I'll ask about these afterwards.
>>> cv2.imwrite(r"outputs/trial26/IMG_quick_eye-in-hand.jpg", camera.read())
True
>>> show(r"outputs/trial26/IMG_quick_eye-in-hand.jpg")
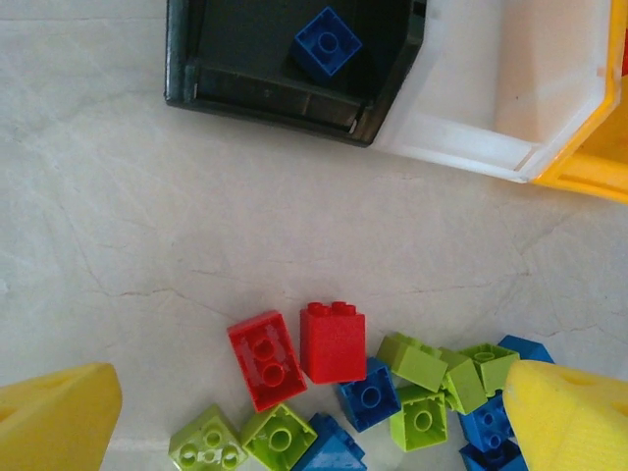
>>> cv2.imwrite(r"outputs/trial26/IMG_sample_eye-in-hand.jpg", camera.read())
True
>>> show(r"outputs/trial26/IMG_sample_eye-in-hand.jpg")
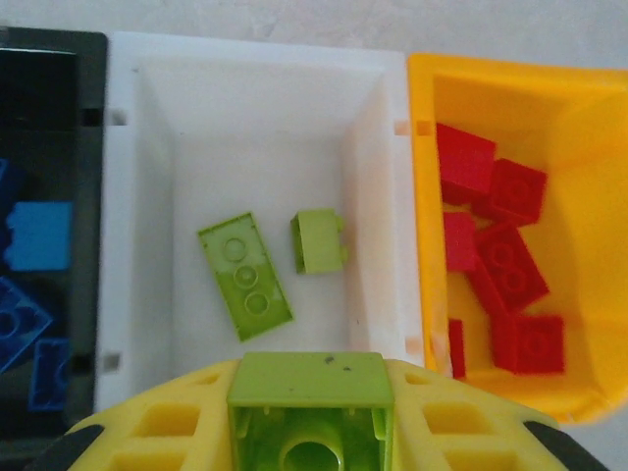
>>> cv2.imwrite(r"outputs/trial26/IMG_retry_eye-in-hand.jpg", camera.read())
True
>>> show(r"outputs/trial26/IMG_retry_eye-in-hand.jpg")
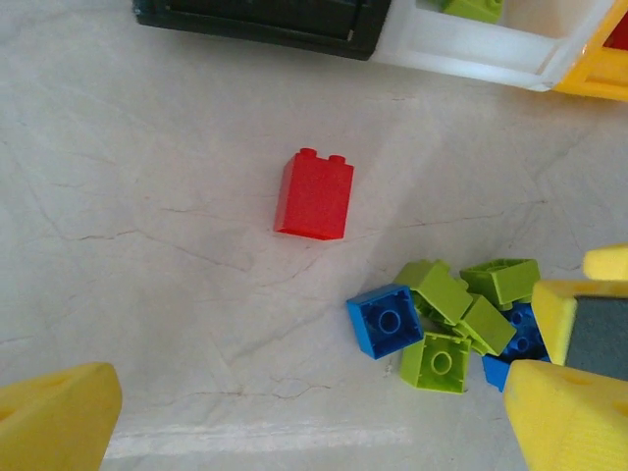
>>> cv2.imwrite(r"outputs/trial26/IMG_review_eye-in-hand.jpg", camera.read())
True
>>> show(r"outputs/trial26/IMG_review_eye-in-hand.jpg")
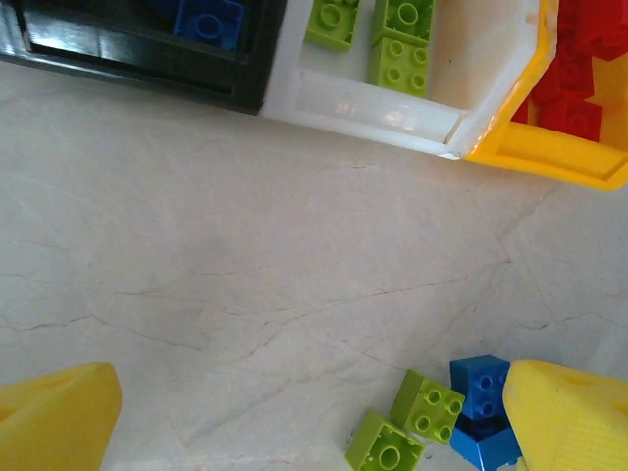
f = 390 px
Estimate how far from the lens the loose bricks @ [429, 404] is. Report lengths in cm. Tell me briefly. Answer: 22.4 centimetres from the camera.
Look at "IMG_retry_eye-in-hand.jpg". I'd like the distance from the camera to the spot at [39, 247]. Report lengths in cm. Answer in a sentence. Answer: The depth is 18.9 centimetres.
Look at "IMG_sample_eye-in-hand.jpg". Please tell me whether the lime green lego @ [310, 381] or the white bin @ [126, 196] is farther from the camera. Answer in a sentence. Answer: The white bin lies farther out.
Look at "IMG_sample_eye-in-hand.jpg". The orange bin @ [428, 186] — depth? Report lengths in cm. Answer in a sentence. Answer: The camera is 16.0 centimetres from the orange bin @ [428, 186].
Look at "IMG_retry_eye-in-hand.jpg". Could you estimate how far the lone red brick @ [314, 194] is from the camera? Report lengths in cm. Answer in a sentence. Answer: It's about 19.3 centimetres away.
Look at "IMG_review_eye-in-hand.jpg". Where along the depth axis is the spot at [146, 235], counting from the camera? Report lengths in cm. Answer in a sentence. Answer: I'd say 20.8 centimetres.
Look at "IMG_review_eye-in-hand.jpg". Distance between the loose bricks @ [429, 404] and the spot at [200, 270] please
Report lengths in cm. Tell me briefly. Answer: 15.3 centimetres
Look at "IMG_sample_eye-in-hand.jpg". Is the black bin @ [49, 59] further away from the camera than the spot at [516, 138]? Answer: no
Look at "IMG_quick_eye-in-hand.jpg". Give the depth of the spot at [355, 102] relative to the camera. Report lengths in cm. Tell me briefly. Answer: Roughly 21.6 centimetres from the viewpoint.
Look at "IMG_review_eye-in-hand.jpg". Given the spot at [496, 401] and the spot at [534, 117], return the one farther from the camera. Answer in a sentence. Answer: The spot at [534, 117] is the more distant one.
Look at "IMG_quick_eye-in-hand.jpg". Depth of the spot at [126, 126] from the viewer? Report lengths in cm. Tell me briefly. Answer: 22.3 centimetres or so.
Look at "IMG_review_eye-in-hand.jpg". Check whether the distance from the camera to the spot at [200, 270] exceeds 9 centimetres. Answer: yes
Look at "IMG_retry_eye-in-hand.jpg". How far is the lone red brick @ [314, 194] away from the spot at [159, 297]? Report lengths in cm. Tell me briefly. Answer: About 9.7 centimetres apart.
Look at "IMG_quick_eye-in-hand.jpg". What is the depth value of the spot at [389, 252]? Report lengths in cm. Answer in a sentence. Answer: I'd say 26.7 centimetres.
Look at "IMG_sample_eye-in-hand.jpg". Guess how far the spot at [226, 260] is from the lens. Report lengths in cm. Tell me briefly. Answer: About 20.9 centimetres.
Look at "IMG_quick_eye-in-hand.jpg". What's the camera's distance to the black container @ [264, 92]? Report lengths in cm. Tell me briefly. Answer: Maybe 20.6 centimetres.
